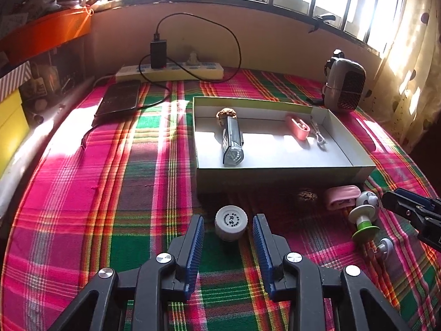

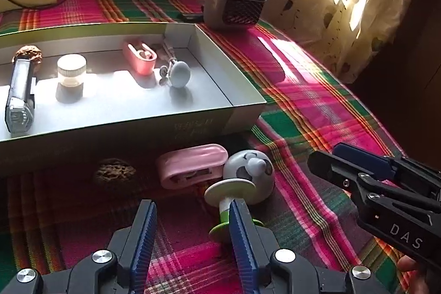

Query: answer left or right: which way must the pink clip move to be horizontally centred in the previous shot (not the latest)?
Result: left
